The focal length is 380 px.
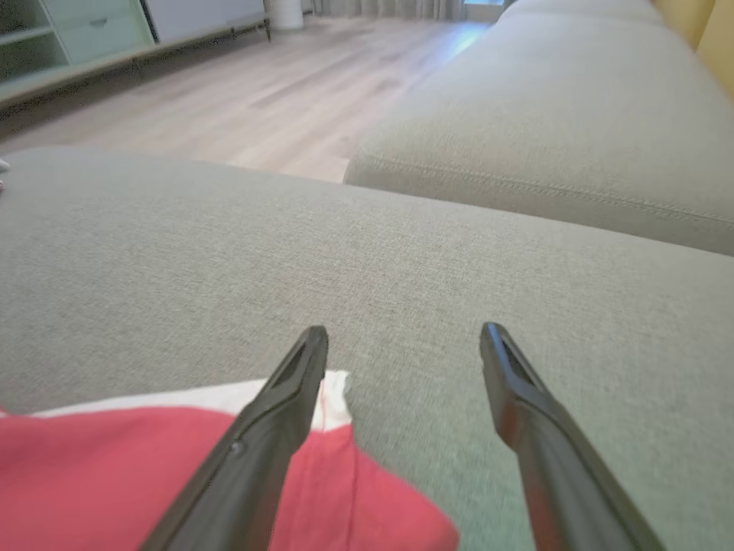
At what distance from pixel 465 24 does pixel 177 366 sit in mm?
3515

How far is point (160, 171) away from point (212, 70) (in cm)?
221.1

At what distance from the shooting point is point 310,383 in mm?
92

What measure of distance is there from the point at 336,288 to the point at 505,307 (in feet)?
0.34

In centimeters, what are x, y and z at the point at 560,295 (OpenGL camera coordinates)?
(11.9, -1.2, -22.2)

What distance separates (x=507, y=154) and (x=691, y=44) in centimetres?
116.3

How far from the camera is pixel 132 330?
222 millimetres

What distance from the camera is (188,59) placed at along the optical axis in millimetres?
2482

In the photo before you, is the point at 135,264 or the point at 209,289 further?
the point at 135,264

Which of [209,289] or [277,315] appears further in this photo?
[209,289]

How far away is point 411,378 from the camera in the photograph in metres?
0.18

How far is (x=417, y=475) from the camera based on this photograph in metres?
0.15

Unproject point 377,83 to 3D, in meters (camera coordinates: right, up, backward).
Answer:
(0.053, 0.932, -1.901)

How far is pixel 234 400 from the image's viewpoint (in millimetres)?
178

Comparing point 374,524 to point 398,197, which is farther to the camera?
point 398,197

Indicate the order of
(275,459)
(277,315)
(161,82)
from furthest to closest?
(161,82)
(277,315)
(275,459)

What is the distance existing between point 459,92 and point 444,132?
13.7 cm

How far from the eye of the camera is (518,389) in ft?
0.24

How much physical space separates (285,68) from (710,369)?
94.89 inches

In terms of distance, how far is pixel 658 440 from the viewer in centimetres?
14.9

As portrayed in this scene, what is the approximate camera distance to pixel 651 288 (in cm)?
22.6

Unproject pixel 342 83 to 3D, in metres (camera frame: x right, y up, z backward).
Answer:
(-0.118, 0.937, -1.926)

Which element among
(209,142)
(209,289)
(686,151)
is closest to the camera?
(209,289)
